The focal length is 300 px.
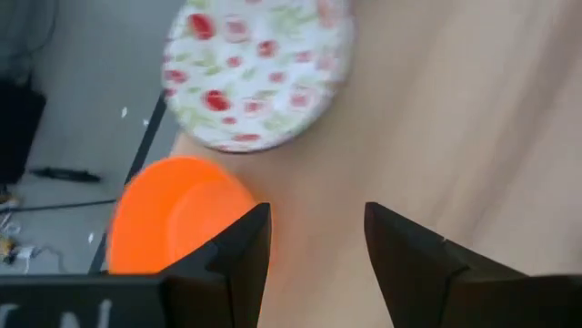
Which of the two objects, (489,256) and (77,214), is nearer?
(489,256)

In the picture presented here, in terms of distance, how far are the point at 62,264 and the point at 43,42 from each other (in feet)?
4.621

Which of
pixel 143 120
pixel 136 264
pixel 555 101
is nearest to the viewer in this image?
pixel 136 264

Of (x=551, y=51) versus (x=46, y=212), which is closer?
(x=551, y=51)

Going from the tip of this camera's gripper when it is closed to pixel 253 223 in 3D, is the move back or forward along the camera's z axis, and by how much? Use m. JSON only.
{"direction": "back", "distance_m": 0.023}

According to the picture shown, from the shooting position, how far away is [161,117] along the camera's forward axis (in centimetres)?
151.8

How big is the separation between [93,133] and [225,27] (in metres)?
1.837

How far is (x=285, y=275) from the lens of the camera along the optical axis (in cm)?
35.7

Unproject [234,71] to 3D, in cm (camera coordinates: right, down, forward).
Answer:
(-4.2, -6.8, 20.8)

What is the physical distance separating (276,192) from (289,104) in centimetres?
17.9

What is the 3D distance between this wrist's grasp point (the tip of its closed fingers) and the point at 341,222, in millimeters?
240

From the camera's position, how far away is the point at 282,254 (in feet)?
1.185

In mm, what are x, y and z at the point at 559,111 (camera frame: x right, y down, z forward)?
(255, -53, 280)

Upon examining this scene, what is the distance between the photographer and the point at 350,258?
33.4 centimetres

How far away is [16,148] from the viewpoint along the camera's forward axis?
1752mm

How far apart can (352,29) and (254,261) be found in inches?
13.64

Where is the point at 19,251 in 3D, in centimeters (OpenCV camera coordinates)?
(-168.8, 51.5, 179.9)

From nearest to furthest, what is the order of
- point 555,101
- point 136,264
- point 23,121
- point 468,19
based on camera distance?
point 136,264 < point 555,101 < point 468,19 < point 23,121

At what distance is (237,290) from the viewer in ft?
0.213

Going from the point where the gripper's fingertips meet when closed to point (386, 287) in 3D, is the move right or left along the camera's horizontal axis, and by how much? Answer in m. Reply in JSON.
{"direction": "right", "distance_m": 0.017}

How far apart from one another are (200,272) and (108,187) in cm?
183.5

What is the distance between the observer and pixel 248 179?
384mm

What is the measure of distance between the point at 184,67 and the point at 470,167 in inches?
11.18

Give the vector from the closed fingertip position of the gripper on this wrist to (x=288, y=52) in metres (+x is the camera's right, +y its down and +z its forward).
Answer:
(-0.013, -0.102, 0.103)

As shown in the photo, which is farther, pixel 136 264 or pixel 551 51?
pixel 551 51

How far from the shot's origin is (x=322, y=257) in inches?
13.57

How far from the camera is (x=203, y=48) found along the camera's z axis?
0.651 ft
